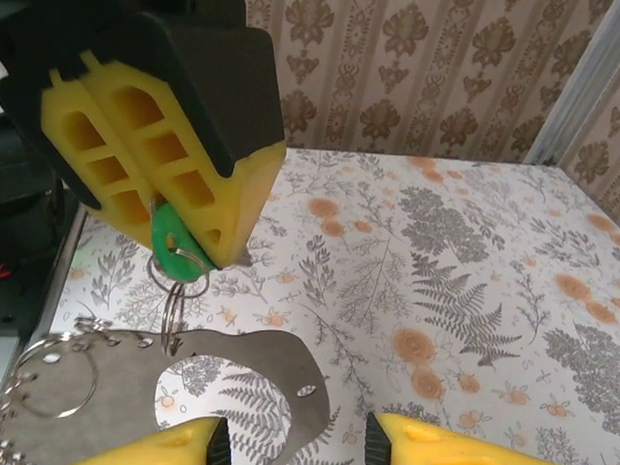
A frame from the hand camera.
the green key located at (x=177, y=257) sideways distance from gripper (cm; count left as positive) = 3.1
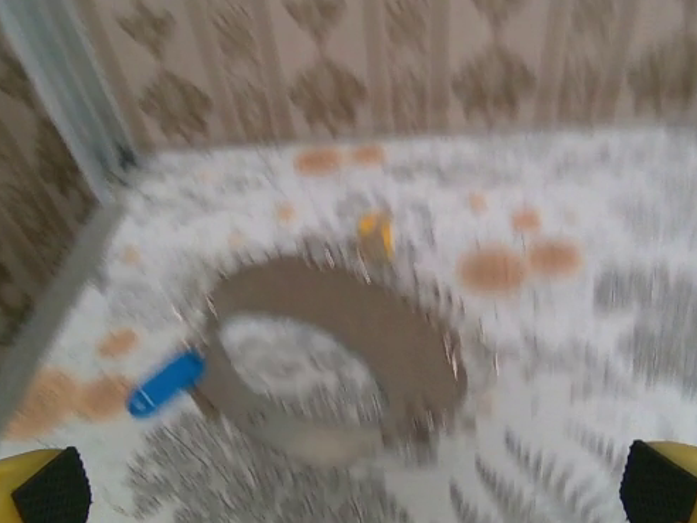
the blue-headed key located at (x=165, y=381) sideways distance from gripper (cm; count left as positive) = 10.4
